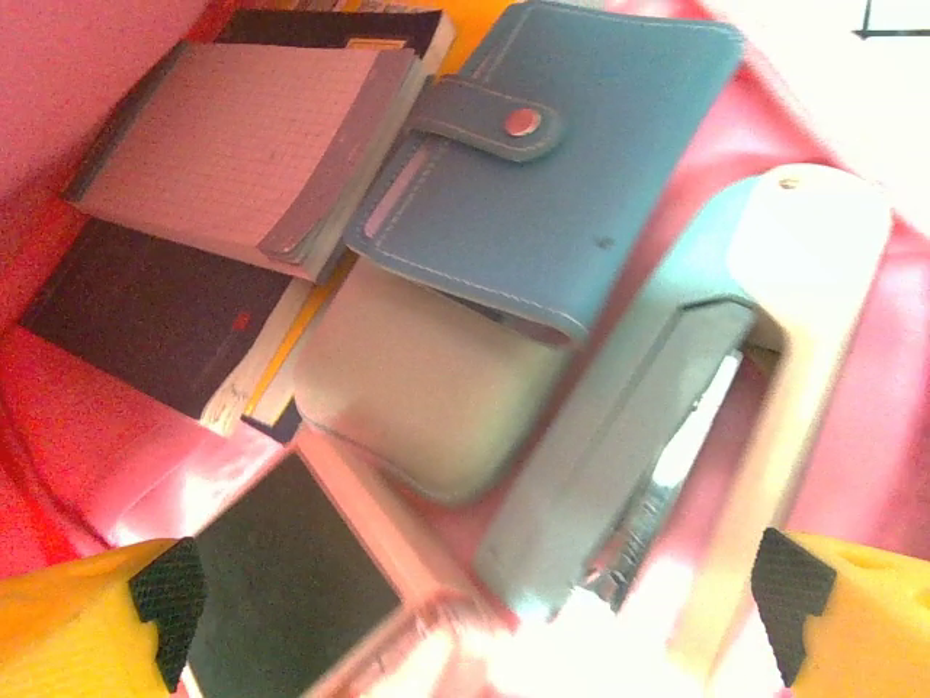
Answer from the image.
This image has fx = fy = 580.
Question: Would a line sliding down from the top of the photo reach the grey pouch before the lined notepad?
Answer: No.

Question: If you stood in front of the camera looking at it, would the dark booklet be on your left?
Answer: No.

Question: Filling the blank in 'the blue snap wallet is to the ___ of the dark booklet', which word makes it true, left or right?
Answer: Right.

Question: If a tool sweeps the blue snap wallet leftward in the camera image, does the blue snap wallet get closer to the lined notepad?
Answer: Yes.

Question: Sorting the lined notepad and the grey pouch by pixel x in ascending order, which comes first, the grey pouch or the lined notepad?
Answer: The lined notepad.

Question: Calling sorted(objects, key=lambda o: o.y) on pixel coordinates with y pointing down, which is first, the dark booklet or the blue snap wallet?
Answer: The blue snap wallet.

